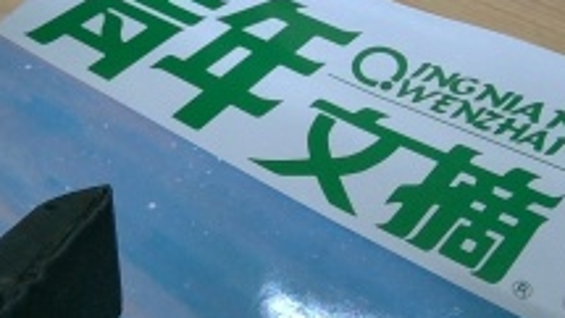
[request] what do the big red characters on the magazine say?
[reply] they're green, and say 青年文摘
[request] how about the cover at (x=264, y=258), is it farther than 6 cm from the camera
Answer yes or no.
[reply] Yes.
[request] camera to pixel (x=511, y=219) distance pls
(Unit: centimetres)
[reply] 13.0 cm.
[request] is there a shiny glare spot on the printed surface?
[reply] yes, there's a bright reflection near the bottom.
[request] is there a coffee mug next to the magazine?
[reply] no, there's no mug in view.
